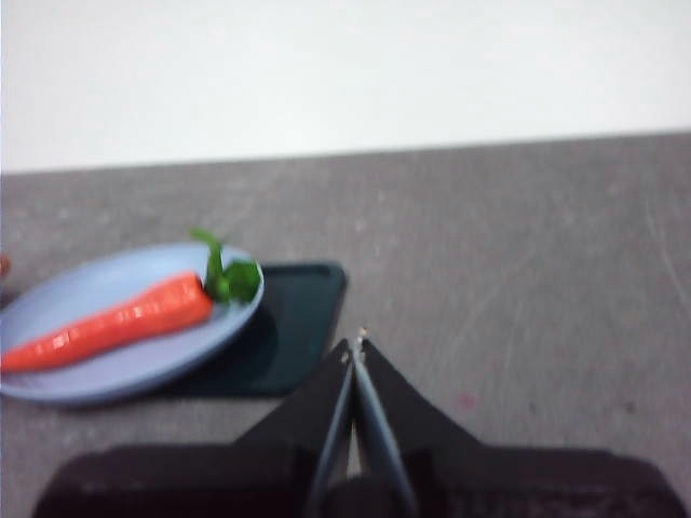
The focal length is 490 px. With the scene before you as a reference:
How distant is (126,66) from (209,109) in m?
0.136

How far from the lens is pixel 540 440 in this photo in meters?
0.265

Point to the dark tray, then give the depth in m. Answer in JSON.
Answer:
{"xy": [283, 329], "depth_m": 0.369}

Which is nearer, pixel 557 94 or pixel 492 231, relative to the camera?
pixel 492 231

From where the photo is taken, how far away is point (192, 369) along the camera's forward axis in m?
0.322

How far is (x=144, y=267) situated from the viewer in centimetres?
44.1

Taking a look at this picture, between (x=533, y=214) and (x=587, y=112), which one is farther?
(x=587, y=112)

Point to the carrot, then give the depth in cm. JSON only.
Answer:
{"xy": [109, 323], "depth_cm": 34.2}

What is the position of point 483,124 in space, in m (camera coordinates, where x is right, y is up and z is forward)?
(0.191, 0.197, 0.724)

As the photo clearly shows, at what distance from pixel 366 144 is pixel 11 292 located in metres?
0.499

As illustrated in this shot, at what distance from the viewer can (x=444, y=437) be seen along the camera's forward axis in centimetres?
8.1

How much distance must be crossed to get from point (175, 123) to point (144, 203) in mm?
189

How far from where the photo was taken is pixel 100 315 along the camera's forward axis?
1.136ft

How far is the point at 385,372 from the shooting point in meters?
0.107

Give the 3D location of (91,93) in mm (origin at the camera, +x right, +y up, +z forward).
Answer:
(-412, 258, 768)

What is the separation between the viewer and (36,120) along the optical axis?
0.798m

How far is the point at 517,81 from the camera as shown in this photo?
0.691 meters

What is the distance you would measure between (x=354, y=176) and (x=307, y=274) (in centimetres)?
26.3

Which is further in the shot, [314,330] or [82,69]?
[82,69]

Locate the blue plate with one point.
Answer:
[124, 373]
